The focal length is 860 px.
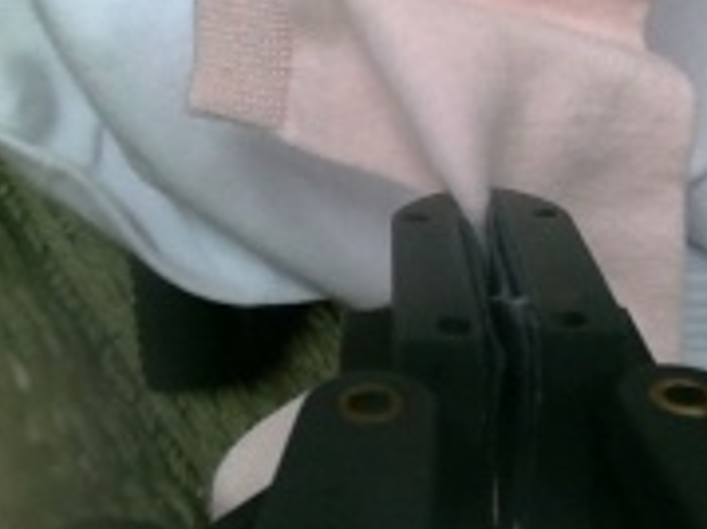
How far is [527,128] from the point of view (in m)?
0.12

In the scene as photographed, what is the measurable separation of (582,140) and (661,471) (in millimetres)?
69

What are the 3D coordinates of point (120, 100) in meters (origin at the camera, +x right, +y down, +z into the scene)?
(-0.044, -0.031, 0.165)

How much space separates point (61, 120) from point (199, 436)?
7.6cm

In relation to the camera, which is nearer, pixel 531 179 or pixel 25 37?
pixel 531 179

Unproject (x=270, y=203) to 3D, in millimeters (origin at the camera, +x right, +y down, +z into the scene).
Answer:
(-15, -12, 164)

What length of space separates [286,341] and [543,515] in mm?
116

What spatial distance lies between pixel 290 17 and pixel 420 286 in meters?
0.05

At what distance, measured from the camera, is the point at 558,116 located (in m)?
0.12

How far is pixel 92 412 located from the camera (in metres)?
0.18

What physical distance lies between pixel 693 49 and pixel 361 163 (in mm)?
65

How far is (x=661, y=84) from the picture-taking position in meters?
0.12

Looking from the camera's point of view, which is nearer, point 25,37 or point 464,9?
point 464,9

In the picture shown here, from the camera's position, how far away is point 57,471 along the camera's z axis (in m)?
0.16

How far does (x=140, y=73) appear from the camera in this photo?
0.538 ft

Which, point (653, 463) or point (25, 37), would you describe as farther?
point (25, 37)

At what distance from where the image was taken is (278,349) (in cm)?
19.3

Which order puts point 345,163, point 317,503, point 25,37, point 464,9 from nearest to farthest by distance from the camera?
point 317,503 < point 464,9 < point 345,163 < point 25,37

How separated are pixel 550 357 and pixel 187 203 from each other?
10.6cm

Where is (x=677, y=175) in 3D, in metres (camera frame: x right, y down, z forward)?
(0.048, -0.013, 0.125)

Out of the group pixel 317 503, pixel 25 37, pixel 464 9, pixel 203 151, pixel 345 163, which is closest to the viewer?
pixel 317 503

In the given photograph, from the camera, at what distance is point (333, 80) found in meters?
0.13

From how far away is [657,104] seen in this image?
0.12 metres
